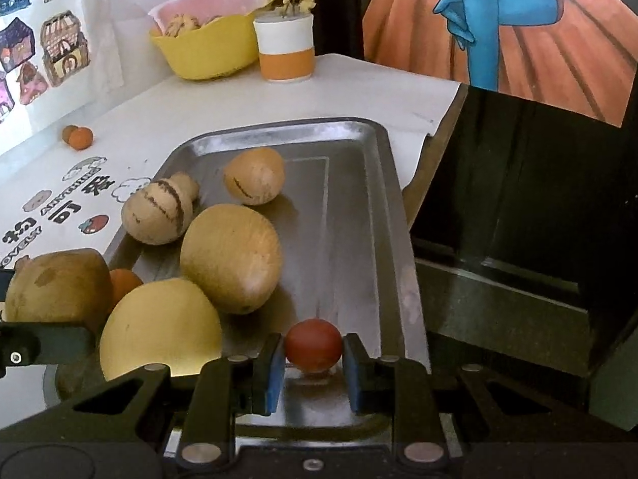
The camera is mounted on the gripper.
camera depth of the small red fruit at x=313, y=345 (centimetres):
14
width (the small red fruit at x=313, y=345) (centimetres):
2
